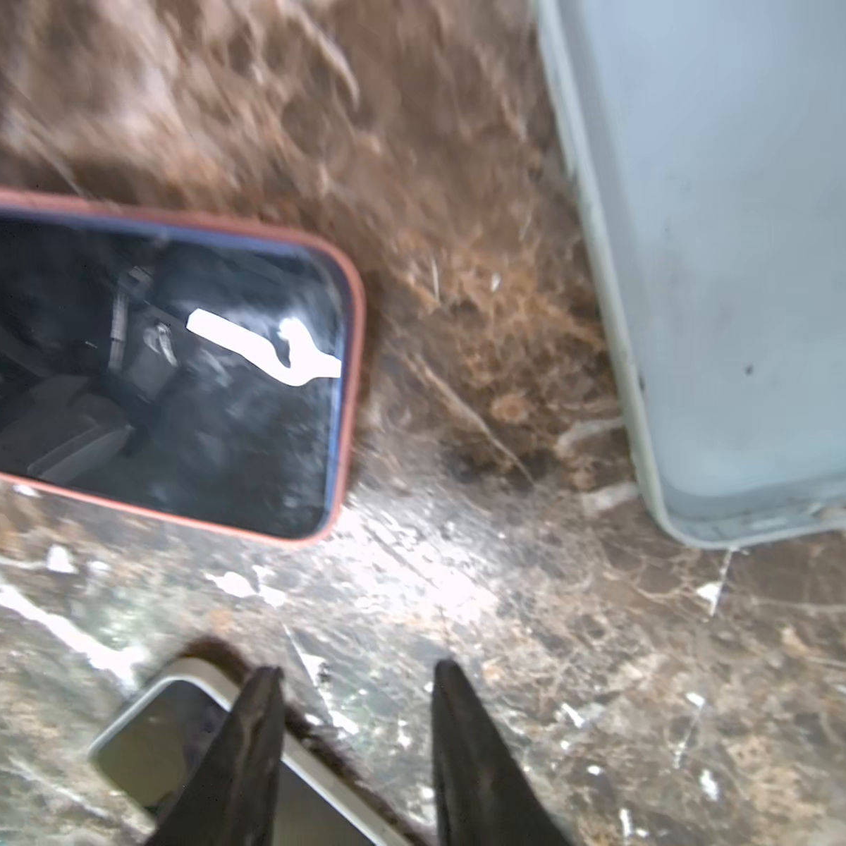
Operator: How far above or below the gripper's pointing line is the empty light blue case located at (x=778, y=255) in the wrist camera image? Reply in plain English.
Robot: Looking through the wrist camera, the vertical separation between the gripper's forward line and the empty light blue case located at (x=778, y=255) is 7.2 centimetres up.
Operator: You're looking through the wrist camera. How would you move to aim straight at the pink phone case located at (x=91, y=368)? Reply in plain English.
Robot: In the wrist camera view, aligning the jaws with the pink phone case located at (x=91, y=368) takes a move of 6.7 centimetres to the left and 4.3 centimetres up.
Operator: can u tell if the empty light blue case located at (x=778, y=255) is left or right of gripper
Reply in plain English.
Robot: To line up with the empty light blue case located at (x=778, y=255), the gripper must shift right.
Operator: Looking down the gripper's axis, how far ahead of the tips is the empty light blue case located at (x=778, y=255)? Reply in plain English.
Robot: For the fingertips to be even with the empty light blue case located at (x=778, y=255), the arm must advance 3.5 centimetres.
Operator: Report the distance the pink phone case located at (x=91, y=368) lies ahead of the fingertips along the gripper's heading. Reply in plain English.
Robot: The fingertips would come level with the pink phone case located at (x=91, y=368) after a forward move of 5.4 centimetres.
